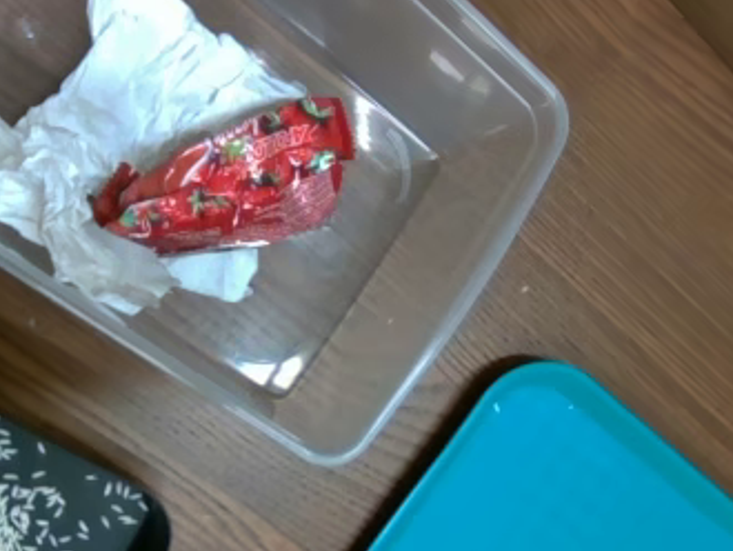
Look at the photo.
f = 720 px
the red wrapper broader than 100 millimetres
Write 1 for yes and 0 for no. 0
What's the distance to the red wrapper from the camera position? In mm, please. 308
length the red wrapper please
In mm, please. 114
